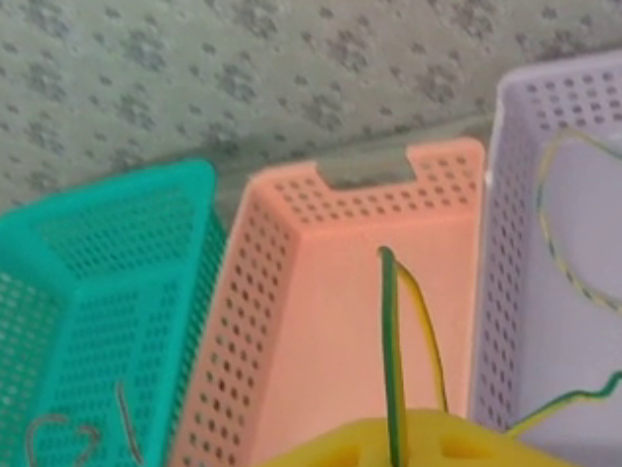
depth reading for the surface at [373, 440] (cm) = 8.6
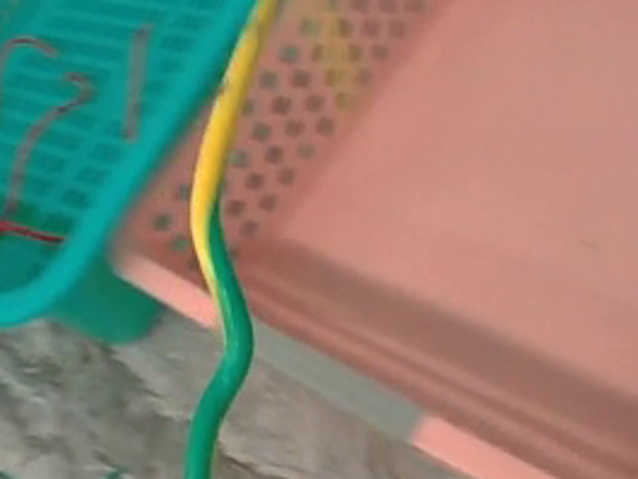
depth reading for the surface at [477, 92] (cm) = 44.5
